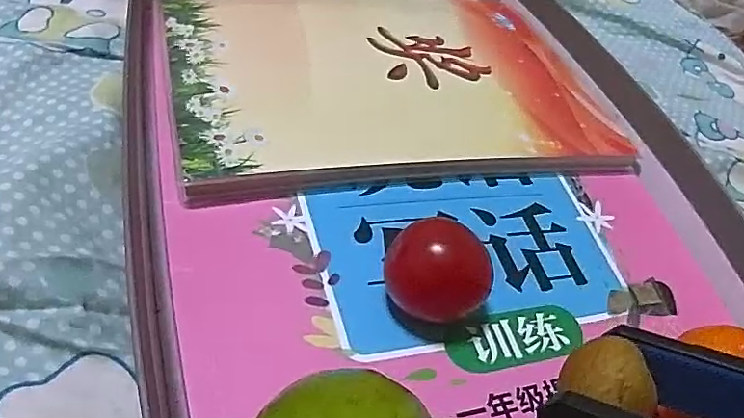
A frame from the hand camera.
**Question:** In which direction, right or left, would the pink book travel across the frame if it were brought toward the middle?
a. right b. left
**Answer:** a

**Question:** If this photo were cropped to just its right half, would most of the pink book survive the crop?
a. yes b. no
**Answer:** b

